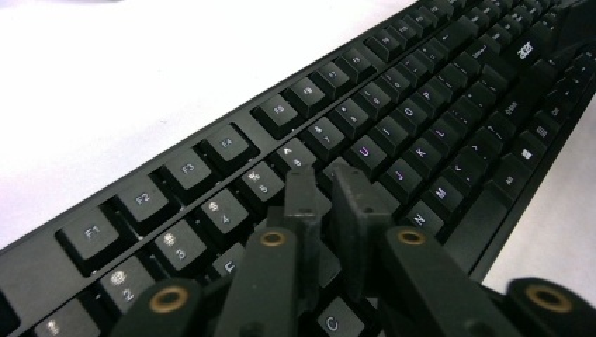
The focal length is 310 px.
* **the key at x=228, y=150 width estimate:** 1.6cm
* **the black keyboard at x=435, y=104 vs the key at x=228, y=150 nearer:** the key
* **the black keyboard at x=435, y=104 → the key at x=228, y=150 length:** 11.2cm
